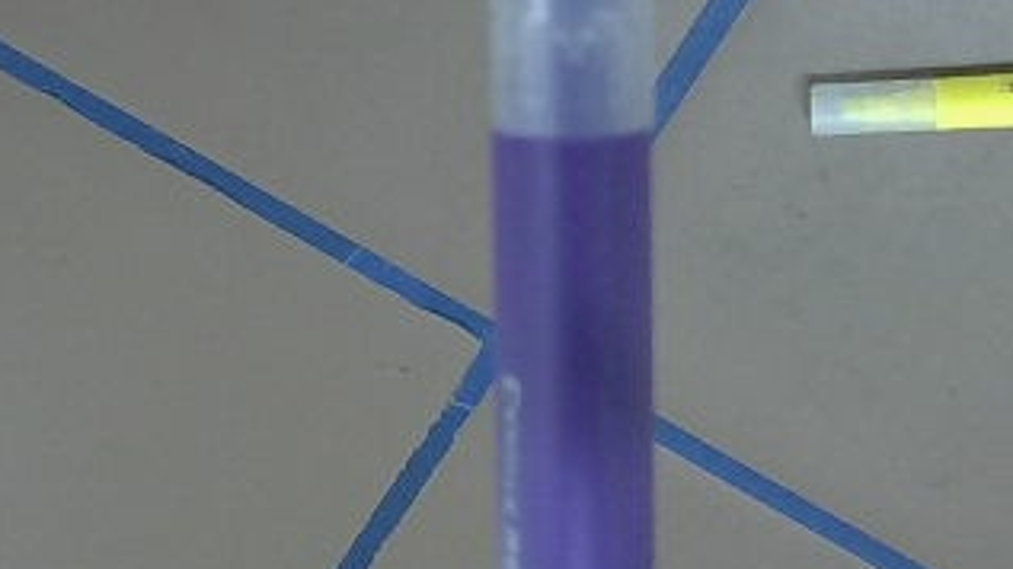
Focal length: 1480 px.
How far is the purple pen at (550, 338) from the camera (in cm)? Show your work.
Physical size ≈ 1.4 cm
Endpoints: (496, 338), (650, 338)
Size in pixels = 650 − 496 = 154 px
Depth = focal length × physical size ÷ size in pixels = 1480 × 1.4 ÷ 154 = 13.5 cm
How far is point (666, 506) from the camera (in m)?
0.517
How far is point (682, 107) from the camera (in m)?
0.451
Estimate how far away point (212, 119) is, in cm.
48.8
